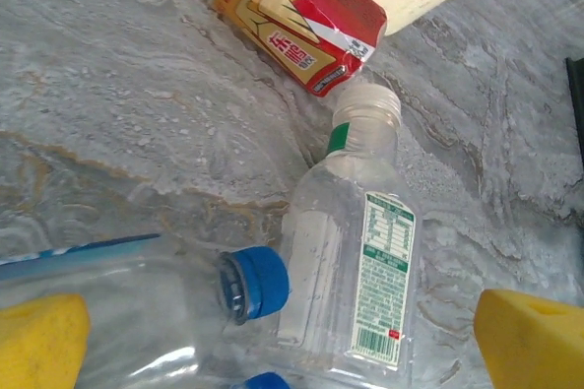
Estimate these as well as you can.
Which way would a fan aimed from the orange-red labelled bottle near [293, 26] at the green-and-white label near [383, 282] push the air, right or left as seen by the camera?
right
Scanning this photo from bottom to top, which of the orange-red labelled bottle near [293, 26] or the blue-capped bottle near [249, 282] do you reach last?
the orange-red labelled bottle
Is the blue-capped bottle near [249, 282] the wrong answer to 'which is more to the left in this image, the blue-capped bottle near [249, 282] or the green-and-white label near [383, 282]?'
no
